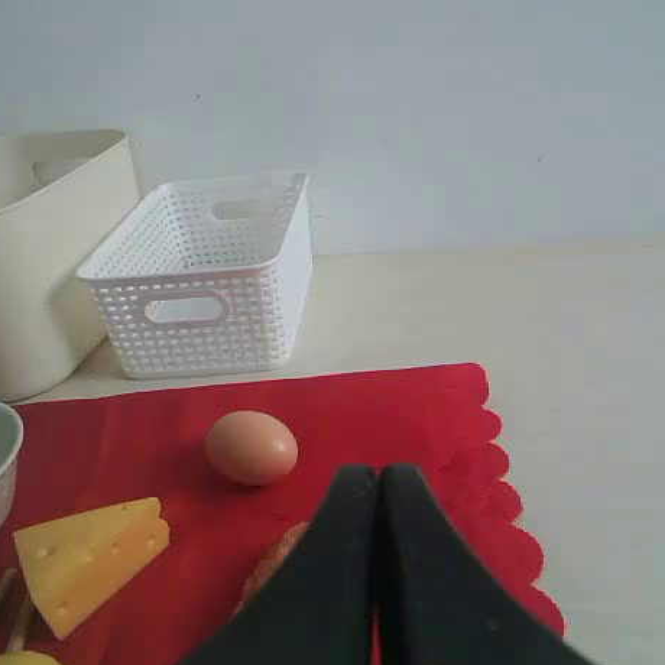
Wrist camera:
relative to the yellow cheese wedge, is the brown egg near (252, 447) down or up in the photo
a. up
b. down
a.
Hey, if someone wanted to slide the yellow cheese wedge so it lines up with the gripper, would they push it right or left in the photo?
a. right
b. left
a.
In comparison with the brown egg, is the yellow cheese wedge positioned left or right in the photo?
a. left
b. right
a.
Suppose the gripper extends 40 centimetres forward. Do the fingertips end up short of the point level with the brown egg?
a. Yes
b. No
b.
